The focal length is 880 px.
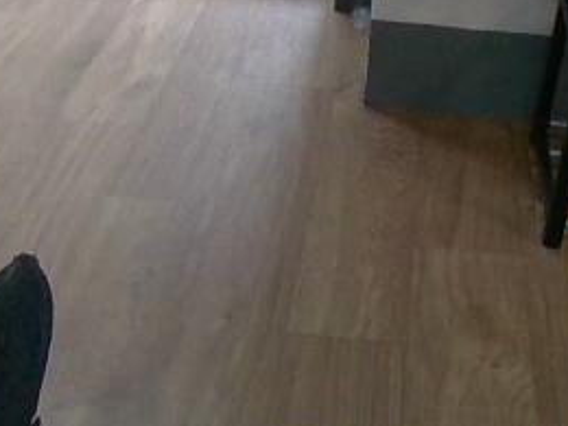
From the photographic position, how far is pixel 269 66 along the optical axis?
115.0cm

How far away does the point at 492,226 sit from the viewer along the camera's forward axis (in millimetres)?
883

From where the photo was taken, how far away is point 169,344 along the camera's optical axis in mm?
778

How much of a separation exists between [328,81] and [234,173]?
0.748 feet

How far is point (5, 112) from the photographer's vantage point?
1.077 meters

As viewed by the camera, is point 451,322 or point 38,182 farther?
point 38,182

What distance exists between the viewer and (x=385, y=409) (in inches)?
28.18

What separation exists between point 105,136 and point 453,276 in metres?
0.444

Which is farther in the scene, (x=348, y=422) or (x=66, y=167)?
(x=66, y=167)

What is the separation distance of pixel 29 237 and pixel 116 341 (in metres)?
0.177

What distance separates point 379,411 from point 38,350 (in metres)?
0.638

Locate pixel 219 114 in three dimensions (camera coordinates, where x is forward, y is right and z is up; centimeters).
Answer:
(106.0, -7.8, 12.1)

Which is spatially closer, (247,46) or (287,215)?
(287,215)

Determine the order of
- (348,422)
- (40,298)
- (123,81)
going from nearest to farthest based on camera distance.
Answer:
(40,298) < (348,422) < (123,81)

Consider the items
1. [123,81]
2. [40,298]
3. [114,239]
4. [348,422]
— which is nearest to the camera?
[40,298]

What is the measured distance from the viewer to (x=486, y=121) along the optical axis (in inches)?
40.56

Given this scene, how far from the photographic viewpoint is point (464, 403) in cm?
72.0

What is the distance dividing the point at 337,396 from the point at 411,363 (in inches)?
2.82

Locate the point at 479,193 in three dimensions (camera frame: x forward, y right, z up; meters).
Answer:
(0.924, 0.208, 0.022)

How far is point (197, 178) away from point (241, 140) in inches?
3.21

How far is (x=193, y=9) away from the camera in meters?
1.285

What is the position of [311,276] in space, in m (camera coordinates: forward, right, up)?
(0.835, 0.026, -0.058)

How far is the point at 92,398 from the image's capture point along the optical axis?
0.737 metres
